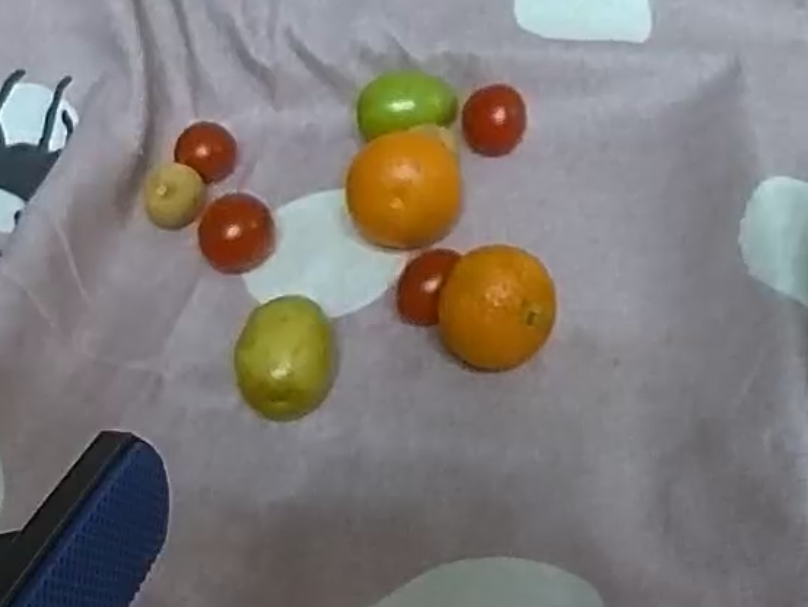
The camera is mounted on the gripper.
In this shot, the vertical image direction of the smaller orange located at column 495, row 296 with respect to the red fruit located at column 203, row 145 is down.
With the smaller orange located at column 495, row 296 as the reference, the red fruit located at column 203, row 145 lies to the left in the picture.
The move from the tomato located at column 235, row 229 to the smaller orange located at column 495, row 296 in camera left/right, up/down and forward/back is 10.3cm right, 1.9cm down and 4.4cm back.
